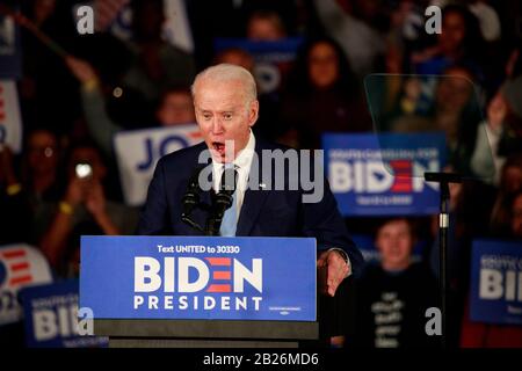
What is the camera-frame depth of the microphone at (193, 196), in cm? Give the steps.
Opposite edges: (196, 168), (200, 231)
Real size across the view: about 19.3 cm
Size in pixels = sqrt((200 - 196)^2 + (231 - 168)^2) = 63 px
Focal length: about 2720 px
Distance = focal length * real size / size in pixels = 2720 * 19.3 / 63 = 833.3 cm
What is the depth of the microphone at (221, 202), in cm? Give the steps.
Opposite edges: (225, 171), (210, 235)
Real size across the view: about 20.1 cm
Size in pixels = sqrt((225 - 210)^2 + (235 - 171)^2) = 66 px
Distance = focal length * real size / size in pixels = 2720 * 20.1 / 66 = 828.4 cm
